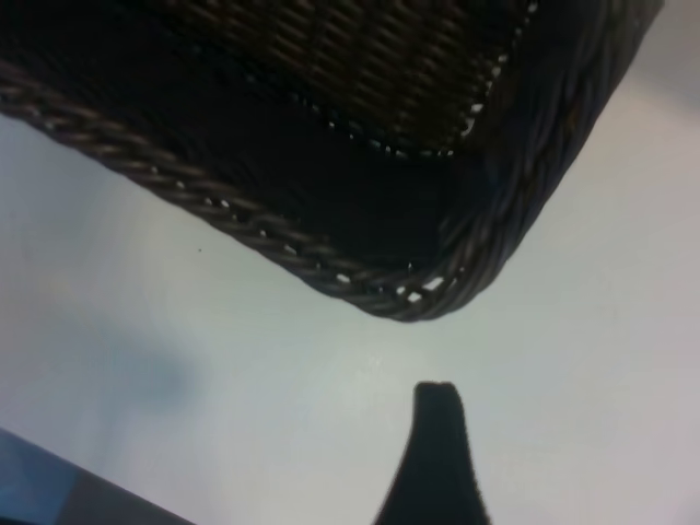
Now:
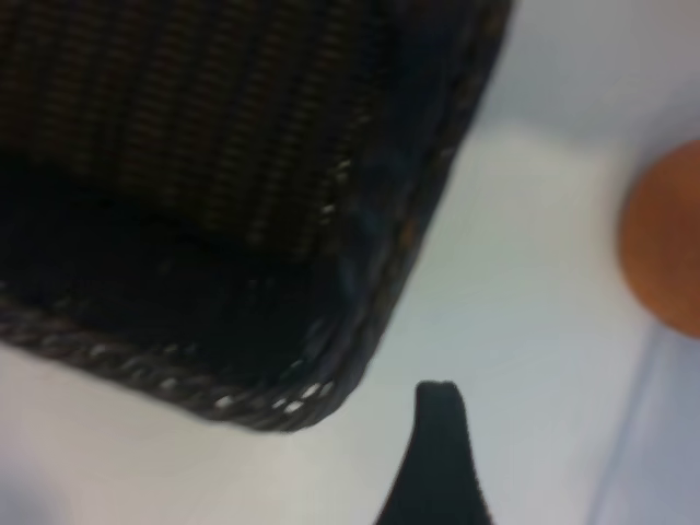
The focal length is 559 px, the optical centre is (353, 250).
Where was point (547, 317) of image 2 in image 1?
[674, 262]
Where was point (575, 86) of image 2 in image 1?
out of view
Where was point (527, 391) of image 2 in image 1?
[640, 336]
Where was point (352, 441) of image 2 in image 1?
[447, 365]
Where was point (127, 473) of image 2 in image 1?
[229, 368]
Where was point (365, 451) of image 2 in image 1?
[460, 376]
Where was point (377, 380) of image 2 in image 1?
[480, 308]
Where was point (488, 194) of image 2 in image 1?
[627, 122]
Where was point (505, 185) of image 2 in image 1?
[648, 113]
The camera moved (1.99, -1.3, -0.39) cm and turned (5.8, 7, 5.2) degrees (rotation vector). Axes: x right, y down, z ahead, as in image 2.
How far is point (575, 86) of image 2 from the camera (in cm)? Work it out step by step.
Match in image 1: out of view, so can't triangulate
Depth ≈ 26.5 cm
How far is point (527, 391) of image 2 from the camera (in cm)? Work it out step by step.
Match in image 1: (640, 336)
Lens distortion: small
Corrected for the turn = (640, 336) rotated by (-5.8, -7, -5.2) degrees = (571, 366)
Disparity in x = 571 − 527 = 44 px
Pixels from centre = 571 − 353 = 218 px
Depth = (focal length × move right − pixels from centre × move ahead) ÷ disparity = (559 × 1.99 − 218 × (-0.39)) ÷ 44 = (1112.41 − (-85.02)) ÷ 44 = 1197.43 ÷ 44 = 27.2 cm
